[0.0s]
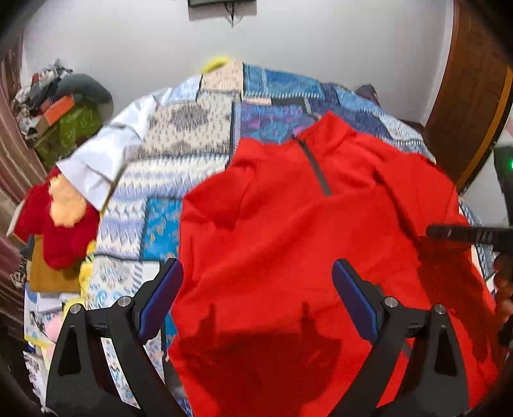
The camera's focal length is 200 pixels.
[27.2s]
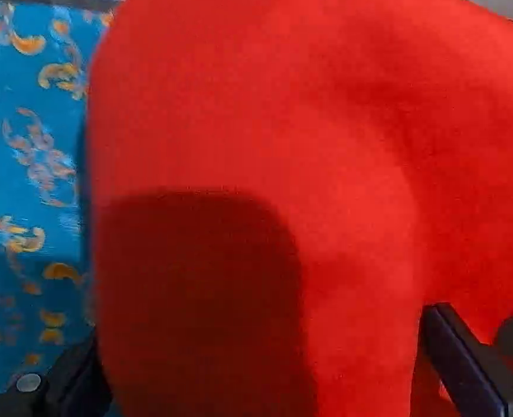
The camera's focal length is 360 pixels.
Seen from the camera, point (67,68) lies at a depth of 0.12 meters.
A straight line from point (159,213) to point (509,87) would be 0.11 meters long.
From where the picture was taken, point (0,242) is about 0.12 meters away.
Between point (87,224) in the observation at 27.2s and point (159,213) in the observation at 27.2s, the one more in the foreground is point (159,213) in the observation at 27.2s.
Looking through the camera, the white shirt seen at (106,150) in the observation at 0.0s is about 0.37 meters away.
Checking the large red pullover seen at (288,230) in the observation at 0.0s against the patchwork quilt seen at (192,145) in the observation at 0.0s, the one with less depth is the large red pullover.
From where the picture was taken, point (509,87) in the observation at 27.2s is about 0.09 meters away.
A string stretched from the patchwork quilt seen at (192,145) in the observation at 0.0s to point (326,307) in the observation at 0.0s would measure 0.39 meters.
